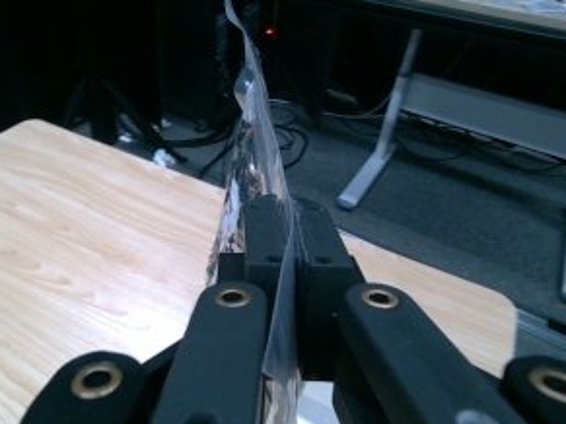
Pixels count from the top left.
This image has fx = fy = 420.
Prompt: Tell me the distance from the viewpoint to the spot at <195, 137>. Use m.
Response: Around 1.78 m

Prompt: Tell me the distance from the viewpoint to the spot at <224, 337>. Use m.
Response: Around 0.06 m

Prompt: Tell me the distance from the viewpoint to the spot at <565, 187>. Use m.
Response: Around 1.74 m

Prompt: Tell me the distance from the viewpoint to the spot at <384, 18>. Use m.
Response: Around 1.04 m

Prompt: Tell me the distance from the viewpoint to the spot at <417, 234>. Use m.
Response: Around 1.47 m

